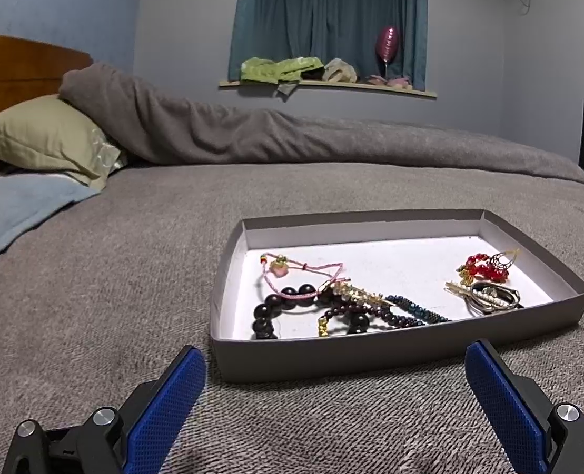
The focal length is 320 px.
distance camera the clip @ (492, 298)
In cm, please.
I'd estimate 23.3 centimeters.
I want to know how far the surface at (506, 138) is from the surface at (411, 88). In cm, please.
Roughly 93.3 centimeters in a straight line.
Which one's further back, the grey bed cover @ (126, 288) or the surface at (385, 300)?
the grey bed cover @ (126, 288)
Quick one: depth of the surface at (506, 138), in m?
It's roughly 2.233 meters from the lens.
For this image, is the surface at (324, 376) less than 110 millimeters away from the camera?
No.
